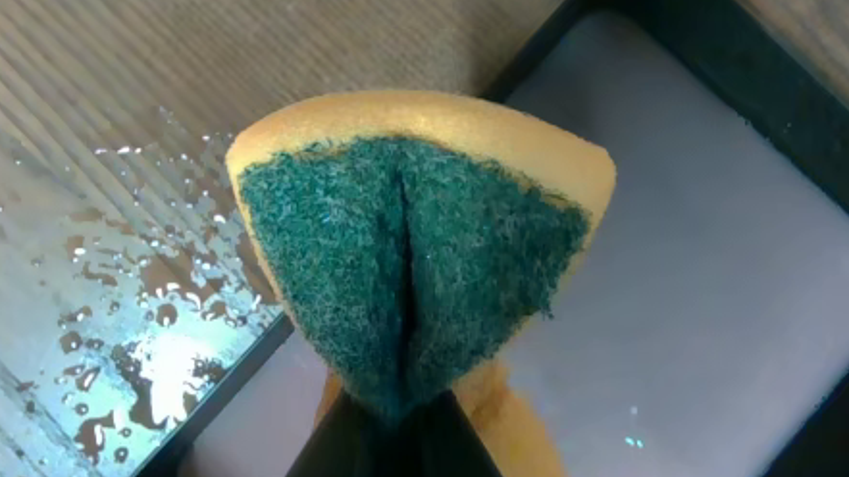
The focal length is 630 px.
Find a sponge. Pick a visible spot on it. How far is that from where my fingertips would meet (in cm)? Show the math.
Where the fingertips would meet: pixel (389, 412), depth ≈ 9.5 cm
Sponge: pixel (422, 199), depth ≈ 8.3 cm
Ahead = object depth − fingertip depth = 8.3 − 9.5 = -1.2 cm
Right of the fingertips ≈ 0.4 cm
Down from the fingertips ≈ -3.3 cm
Straight-line distance = √(ahead² + right² + down²) = √((-1.2)² + 0.4² + (-3.3)²) = 3.5 cm
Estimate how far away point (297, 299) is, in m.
0.082
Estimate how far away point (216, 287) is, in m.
0.236
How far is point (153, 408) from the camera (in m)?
0.234
